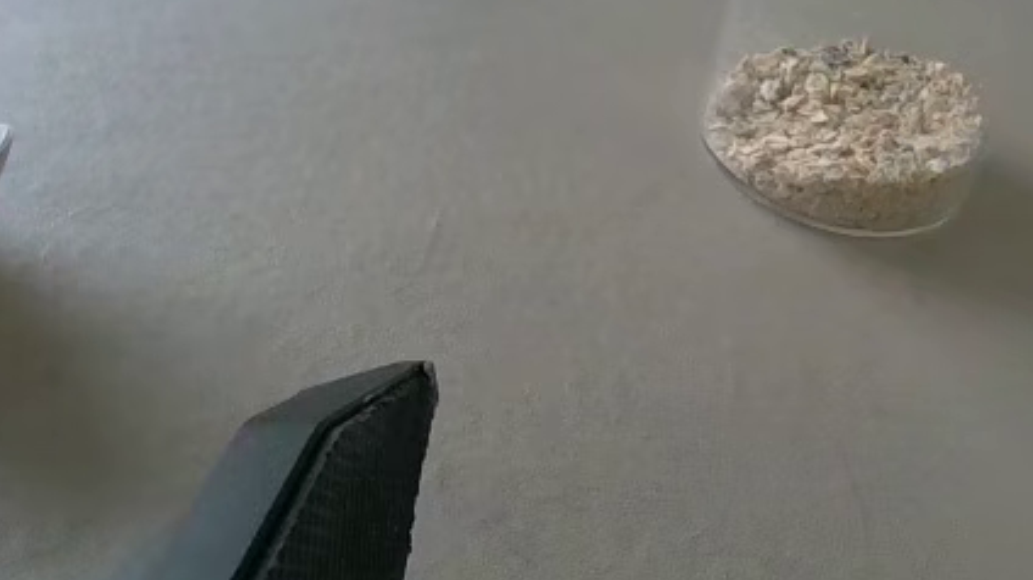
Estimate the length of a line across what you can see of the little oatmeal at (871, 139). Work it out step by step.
Actual span ≈ 5.9 cm
Endpoints: (715, 97), (969, 166)
Apparent span = √((969 - 715)² + (166 - 97)²) = 263 px
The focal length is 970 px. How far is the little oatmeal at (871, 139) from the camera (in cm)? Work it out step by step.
Depth = focal length × actual span / apparent span = 970 × 5.9 / 263 = 21.8 cm
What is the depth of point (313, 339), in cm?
15.6
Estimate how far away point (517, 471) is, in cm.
14.6
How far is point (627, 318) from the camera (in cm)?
17.3
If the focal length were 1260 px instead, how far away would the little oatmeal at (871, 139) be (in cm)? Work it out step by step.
Depth = focal length × actual span / apparent span = 1260 × 5.9 / 263 = 28.3 cm
